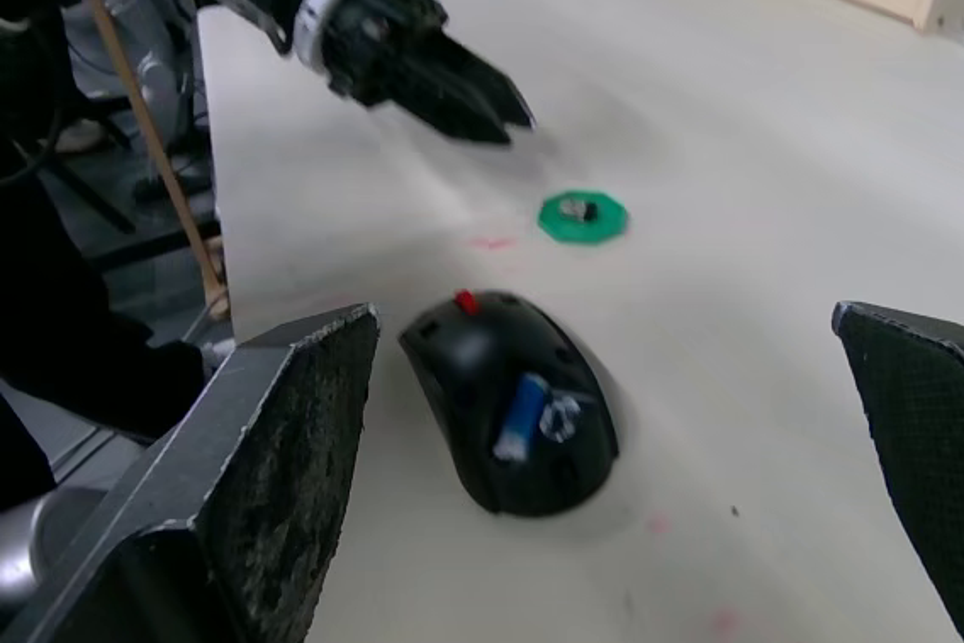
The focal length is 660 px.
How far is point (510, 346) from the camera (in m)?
0.25
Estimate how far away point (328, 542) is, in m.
0.08
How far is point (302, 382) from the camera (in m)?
0.07
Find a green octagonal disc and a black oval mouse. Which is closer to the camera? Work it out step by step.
Green octagonal disc: at (589, 219), depth ≈ 34.7 cm
Black oval mouse: at (515, 394), depth ≈ 23.3 cm
Depths: 23.3 < 34.7
Closer to the camera: black oval mouse
